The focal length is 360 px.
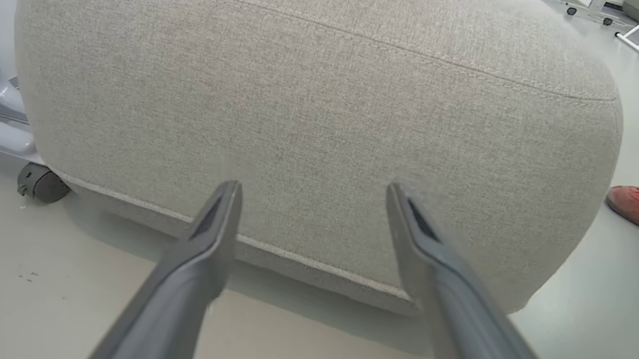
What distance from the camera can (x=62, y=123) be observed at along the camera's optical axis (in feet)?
1.05

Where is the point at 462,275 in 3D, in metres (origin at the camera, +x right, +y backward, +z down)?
(0.031, -0.080, 0.021)

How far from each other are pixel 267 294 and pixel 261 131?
0.766 ft

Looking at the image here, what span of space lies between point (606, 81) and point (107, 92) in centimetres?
38.8

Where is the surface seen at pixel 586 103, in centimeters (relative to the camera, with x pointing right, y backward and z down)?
(18.6, -25.4, -5.3)

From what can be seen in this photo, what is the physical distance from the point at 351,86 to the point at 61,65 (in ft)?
0.80

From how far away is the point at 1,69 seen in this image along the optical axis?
0.50 metres

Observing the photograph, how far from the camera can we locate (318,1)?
0.26 meters

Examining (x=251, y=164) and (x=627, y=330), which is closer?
(x=251, y=164)

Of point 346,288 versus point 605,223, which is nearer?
point 346,288

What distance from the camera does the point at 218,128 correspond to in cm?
28.1

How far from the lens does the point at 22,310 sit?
353 millimetres

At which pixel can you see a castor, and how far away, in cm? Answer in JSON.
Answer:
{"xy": [40, 181], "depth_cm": 43.9}

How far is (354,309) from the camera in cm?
43.7

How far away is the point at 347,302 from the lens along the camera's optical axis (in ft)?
1.45

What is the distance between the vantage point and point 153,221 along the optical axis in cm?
37.6

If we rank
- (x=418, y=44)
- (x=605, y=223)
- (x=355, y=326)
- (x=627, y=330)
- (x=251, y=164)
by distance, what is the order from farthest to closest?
(x=605, y=223)
(x=627, y=330)
(x=355, y=326)
(x=251, y=164)
(x=418, y=44)

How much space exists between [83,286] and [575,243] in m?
0.48
